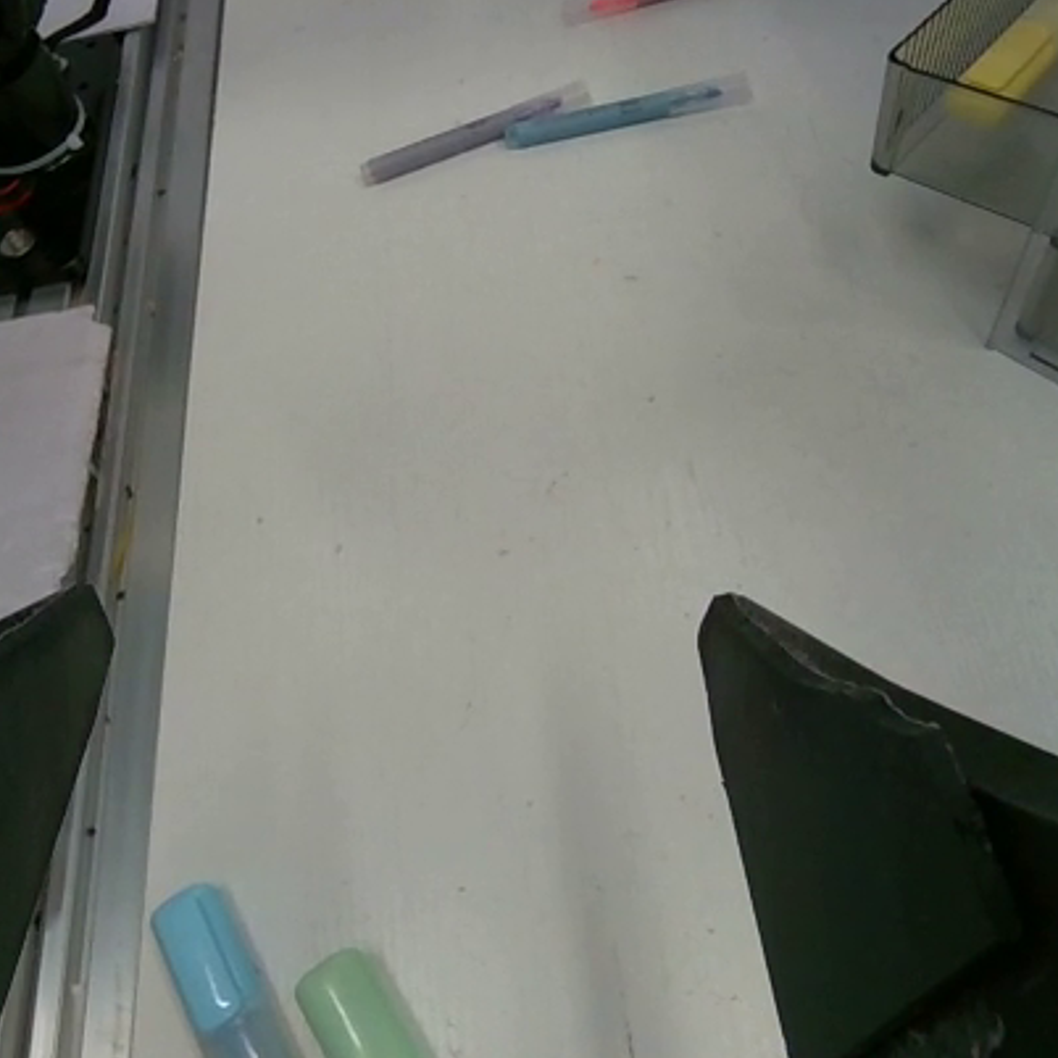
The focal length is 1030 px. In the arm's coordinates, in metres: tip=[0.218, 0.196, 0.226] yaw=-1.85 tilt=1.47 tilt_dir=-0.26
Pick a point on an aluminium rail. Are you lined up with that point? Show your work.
Aluminium rail: pixel (143, 517)
Going straight down, the gripper lands at: (522, 924)
Offset right in the picture ≈ -0.158 m
Offset up in the picture ≈ 0.170 m
Picture right, in the arm's axes = (cos(yaw), sin(yaw)) = (cos(-1.85), sin(-1.85)) = (-0.276, -0.961)
Picture up, in the arm's axes = (-sin(yaw), cos(yaw)) = (0.961, -0.276)
Move = offset right × picture right + offset up × picture up = -0.158 × (-0.276, -0.961) + 0.170 × (0.961, -0.276) = (0.207, 0.105) m
Goal = tip + move = (0.218, 0.196) + (0.207, 0.105) = (0.425, 0.301) m
Distance to move = √(0.207² + 0.105²) = 0.232 m
Lined up (within 0.02 m)? 0.232 ≥ 0.02, so no
